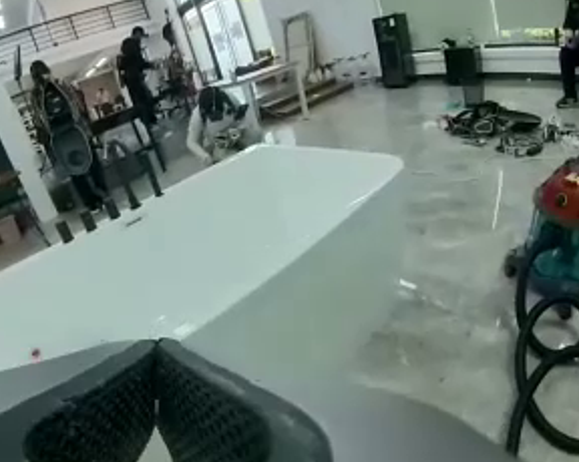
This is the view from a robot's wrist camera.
Which is nearest the camera out of pixel column 399, row 392 and pixel column 419, row 157? -> pixel column 399, row 392
How much distance separates the camera from pixel column 425, row 203 (m)? Round it. Digits only. -> 1.9
What's the depth of pixel column 169, row 215 in this frame (m)? Round it. Digits only. -> 1.1
How distant is pixel column 439, row 145 from pixel column 419, row 157 (m)? Round it. Digits only. -> 0.3
Straight-line distance, pixel column 425, row 203 to pixel column 169, row 215 (m)? Round it. Digits only. -> 1.5
Please report the distance between the lens and pixel column 187, row 324. (in m) Round it. Digits only. -> 0.6
